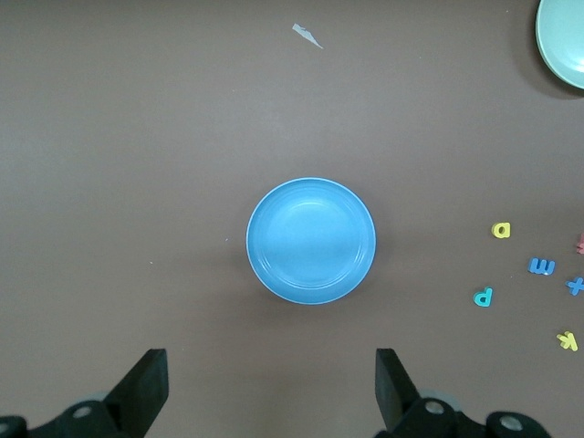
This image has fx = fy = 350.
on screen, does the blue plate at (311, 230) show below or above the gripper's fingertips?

The blue plate at (311, 230) appears above the gripper's fingertips in the camera image.

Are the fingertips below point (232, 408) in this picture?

No.

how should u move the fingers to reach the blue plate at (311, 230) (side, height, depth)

36 mm to the right, 16 mm up and 394 mm forward from the fingertips.

